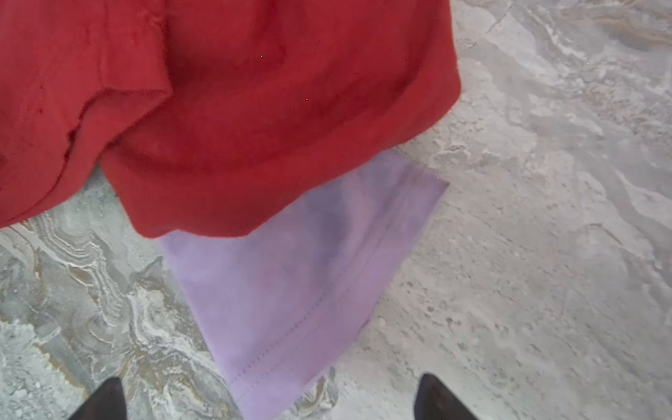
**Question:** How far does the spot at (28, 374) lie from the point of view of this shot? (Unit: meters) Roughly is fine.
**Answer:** 0.16

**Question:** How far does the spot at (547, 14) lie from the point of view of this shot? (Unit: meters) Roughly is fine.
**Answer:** 0.20

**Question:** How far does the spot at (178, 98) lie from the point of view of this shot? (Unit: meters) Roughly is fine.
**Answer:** 0.11

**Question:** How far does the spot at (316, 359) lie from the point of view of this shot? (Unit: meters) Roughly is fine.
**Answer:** 0.16

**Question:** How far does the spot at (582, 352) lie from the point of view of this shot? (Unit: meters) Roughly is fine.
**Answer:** 0.17

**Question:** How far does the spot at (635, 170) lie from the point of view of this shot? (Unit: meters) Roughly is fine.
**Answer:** 0.19

